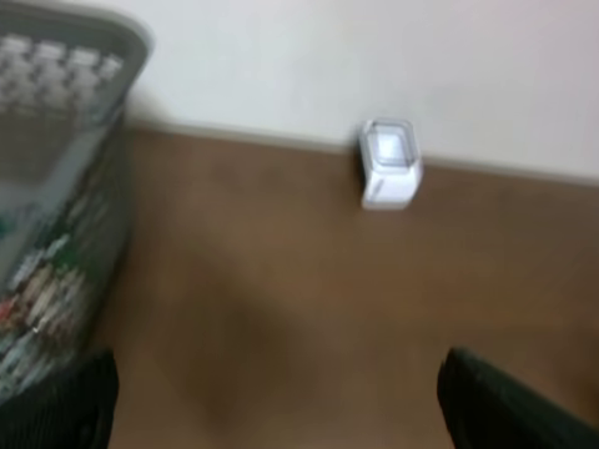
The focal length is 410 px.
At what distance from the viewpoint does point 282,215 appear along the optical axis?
0.655m

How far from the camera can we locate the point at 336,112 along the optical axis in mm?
705

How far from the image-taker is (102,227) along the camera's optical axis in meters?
0.401

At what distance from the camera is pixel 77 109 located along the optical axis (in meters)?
0.415

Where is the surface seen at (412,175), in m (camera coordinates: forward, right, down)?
(0.660, 0.179, -0.079)

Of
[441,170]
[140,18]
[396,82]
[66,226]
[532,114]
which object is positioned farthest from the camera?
[441,170]

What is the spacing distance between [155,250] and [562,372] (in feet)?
1.895

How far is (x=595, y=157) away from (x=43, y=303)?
3.095 ft

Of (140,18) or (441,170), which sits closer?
(140,18)

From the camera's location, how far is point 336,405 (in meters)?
0.466

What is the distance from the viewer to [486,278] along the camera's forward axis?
2.124 feet

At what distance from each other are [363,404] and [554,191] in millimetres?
647

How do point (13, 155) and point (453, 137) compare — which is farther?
point (453, 137)

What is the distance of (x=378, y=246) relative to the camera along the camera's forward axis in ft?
2.135

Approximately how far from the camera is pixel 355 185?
74.2 centimetres

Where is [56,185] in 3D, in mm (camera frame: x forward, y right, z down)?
(261, -163, -26)

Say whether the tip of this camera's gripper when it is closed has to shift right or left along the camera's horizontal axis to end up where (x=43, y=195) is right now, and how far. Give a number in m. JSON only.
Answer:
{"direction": "left", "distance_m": 0.160}

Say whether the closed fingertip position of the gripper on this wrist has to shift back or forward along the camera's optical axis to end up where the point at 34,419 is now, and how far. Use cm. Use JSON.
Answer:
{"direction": "back", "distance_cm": 3.3}

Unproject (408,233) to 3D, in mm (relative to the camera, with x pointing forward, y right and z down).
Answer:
(682, 179, 15)

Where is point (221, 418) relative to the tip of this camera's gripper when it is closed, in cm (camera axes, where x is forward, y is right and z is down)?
(33.6, -7.8, 17.6)

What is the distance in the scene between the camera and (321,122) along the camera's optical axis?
0.718 metres

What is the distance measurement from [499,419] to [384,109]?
681 mm

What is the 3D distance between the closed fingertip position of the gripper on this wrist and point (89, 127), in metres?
0.276

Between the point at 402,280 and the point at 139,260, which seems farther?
the point at 402,280

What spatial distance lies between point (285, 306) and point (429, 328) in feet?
0.661

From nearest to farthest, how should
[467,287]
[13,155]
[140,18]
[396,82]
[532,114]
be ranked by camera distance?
[13,155], [140,18], [467,287], [396,82], [532,114]

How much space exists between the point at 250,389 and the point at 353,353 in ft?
0.455
